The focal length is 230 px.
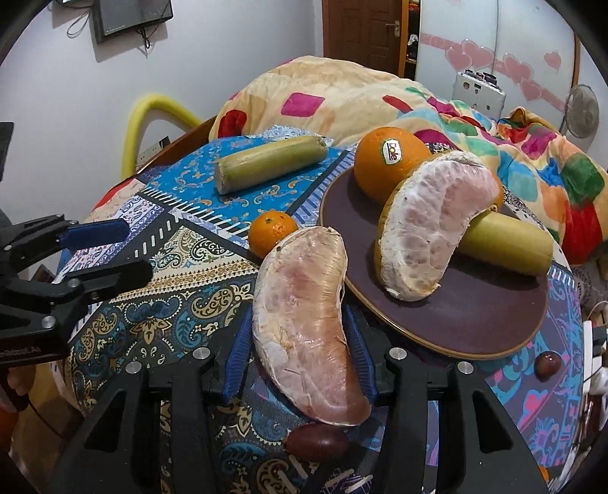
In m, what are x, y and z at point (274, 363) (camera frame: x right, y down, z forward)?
(-0.010, 0.048, 0.094)

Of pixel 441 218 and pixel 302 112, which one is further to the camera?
pixel 302 112

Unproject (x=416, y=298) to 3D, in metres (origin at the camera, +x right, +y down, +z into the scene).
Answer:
(0.061, 0.023, 0.107)

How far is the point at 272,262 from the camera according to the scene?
11.8cm

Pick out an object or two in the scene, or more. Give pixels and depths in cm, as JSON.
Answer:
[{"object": "peeled pink pomelo segment", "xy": [304, 319], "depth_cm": 10.3}, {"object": "dark red date-like fruit", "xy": [317, 441], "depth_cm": 7.3}, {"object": "small mandarin", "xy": [272, 232], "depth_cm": 14.1}, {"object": "dark round plate", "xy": [475, 315], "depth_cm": 11.0}]

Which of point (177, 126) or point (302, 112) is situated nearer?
point (302, 112)

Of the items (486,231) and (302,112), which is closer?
(486,231)

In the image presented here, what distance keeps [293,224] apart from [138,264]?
0.319 feet

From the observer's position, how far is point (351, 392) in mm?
86

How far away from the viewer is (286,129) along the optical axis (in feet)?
1.336

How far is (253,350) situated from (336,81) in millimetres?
680

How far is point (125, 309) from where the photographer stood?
5.17 inches

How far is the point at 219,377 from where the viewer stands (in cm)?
6.8

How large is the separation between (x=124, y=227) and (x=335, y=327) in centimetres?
16.2

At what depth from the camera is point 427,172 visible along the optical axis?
0.378 ft

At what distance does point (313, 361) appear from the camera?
0.093 m

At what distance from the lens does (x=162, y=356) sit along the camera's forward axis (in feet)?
0.368

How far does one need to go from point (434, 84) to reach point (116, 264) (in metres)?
2.088
